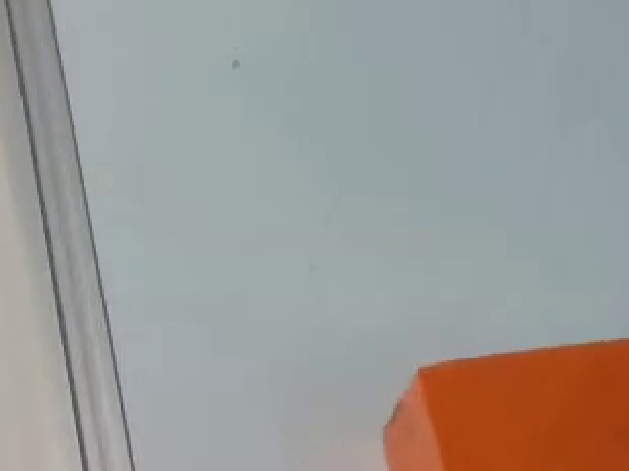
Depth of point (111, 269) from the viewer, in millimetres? Its depth is about 294 millimetres.
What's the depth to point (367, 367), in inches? It's roughly 11.5 inches from the lens.
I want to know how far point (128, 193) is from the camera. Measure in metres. 0.303 metres or so.
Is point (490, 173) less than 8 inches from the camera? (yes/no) no
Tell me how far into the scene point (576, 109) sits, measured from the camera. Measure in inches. 13.0 inches.
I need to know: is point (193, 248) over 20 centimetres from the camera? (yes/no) yes
